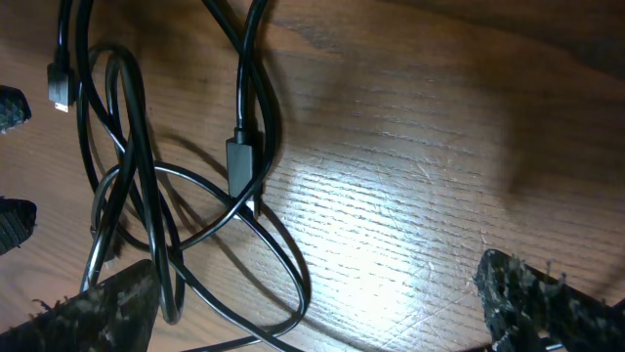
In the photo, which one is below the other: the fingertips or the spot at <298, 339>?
the spot at <298, 339>
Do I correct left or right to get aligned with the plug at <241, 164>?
left
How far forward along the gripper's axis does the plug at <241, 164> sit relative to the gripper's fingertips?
0.054 meters
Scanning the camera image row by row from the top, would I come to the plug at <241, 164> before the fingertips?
yes
